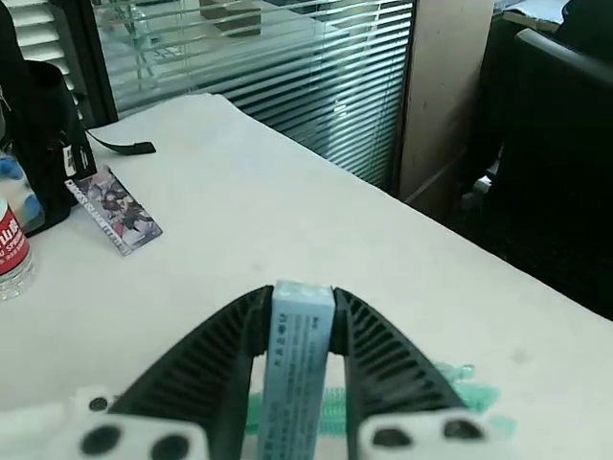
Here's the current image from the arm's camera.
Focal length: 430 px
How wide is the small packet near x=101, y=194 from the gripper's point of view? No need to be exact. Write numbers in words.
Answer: Two inches.
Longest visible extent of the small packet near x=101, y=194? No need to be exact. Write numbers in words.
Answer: Four inches.
